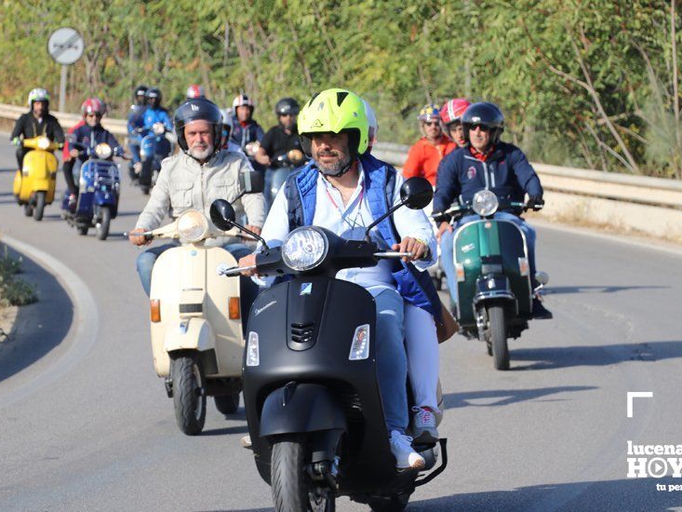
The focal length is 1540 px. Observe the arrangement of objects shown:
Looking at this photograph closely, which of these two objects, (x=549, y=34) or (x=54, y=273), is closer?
(x=54, y=273)

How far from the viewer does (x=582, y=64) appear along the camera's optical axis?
74.3 feet

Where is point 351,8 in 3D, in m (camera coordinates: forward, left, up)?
(29.90, -0.20, 4.79)

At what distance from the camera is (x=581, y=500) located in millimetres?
7084

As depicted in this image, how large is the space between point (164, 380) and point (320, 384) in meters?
4.84

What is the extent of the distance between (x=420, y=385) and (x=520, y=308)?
180 inches

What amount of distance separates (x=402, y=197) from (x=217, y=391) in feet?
10.6

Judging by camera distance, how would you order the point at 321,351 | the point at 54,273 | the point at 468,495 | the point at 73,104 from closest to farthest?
the point at 321,351 → the point at 468,495 → the point at 54,273 → the point at 73,104

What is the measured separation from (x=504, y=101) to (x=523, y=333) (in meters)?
12.1

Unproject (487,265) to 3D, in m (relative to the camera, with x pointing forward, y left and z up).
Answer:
(11.03, -1.04, -0.07)

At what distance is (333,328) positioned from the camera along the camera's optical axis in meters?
5.88

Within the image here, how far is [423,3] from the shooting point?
27.7 meters

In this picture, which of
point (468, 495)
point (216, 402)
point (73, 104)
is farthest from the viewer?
point (73, 104)

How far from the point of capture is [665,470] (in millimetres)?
7686

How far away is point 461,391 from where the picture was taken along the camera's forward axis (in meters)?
10.1

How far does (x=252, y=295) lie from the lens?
9251 millimetres

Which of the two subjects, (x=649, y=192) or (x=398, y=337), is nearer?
(x=398, y=337)

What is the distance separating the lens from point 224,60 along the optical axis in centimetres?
3659

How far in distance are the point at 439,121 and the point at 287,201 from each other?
25.8 feet

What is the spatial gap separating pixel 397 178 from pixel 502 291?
4.08 meters

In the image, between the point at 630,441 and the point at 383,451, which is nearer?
the point at 383,451

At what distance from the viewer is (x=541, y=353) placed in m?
11.5

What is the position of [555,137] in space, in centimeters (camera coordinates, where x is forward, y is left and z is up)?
(2441, -339, 187)
